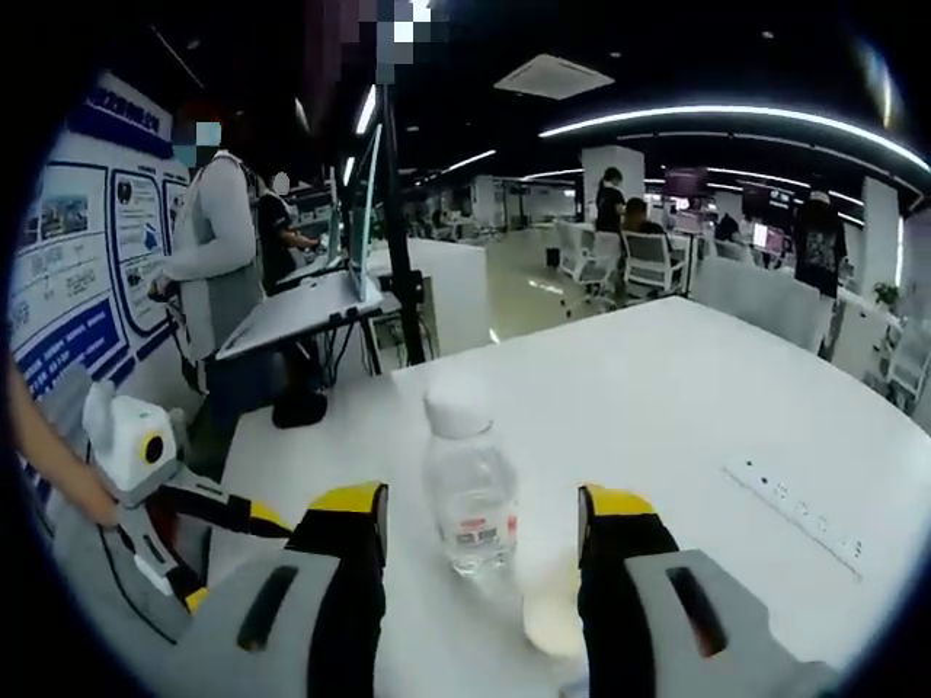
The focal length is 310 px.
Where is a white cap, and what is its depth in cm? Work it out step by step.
Position in the image: (454, 400)
Endpoints: (446, 377), (466, 437)
Size in the image = √((466 - 446)² + (437 - 377)²) = 63 px
Actual size ≈ 3.0 cm
Distance from the camera = focal length × actual size / size in the image = 310 × 3.0 / 63 = 14.8 cm
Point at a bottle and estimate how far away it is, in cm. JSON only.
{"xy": [470, 479], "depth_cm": 14.6}
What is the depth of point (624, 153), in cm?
416.2
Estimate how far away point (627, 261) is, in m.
2.546
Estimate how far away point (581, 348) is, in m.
0.560
